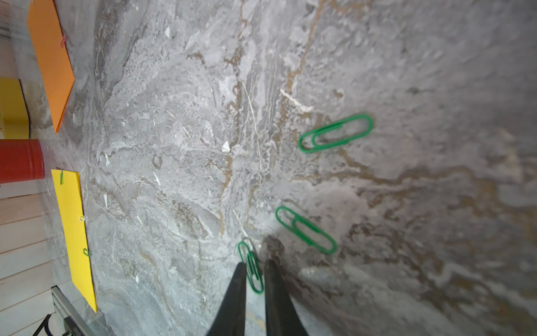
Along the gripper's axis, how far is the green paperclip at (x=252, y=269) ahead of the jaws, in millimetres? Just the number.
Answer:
8
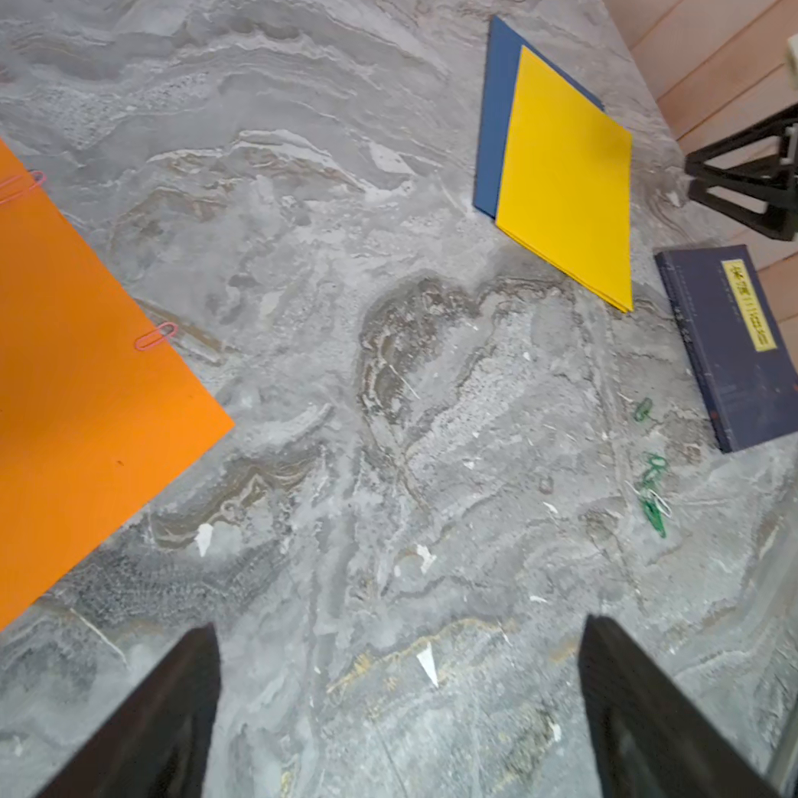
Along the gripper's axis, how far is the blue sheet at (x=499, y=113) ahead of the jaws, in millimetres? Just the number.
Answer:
410
